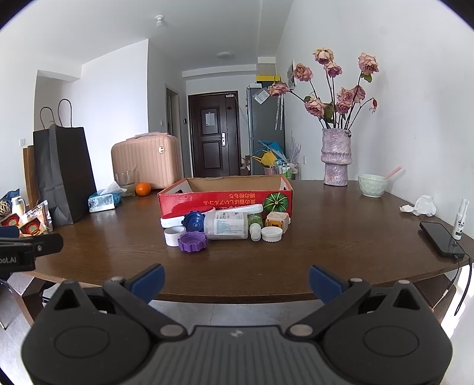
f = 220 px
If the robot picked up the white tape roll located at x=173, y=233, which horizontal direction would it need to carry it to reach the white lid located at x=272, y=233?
right
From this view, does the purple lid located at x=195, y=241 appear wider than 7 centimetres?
No.
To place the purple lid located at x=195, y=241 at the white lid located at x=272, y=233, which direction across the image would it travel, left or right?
right
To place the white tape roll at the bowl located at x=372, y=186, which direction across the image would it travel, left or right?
right
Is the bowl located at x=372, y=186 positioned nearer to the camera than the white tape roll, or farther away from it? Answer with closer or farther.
farther
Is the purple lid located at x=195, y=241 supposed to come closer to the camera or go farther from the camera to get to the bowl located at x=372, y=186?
farther
